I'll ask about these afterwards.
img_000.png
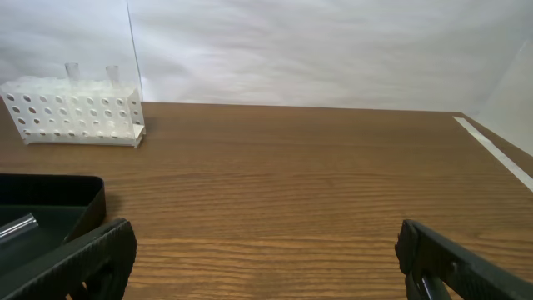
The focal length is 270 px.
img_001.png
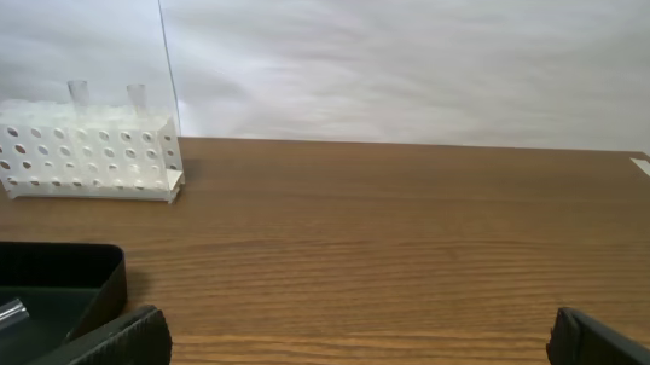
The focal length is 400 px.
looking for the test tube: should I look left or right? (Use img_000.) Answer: left
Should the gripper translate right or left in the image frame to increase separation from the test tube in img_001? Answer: right
